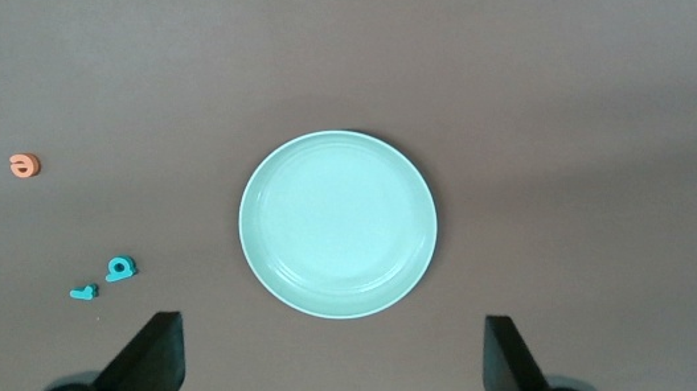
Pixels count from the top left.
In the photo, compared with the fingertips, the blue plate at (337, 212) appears higher.
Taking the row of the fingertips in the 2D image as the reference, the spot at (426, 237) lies above it.
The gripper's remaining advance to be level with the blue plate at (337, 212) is 14.3 in.
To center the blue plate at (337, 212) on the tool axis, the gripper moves 0.8 in to the left and 2.2 in down.
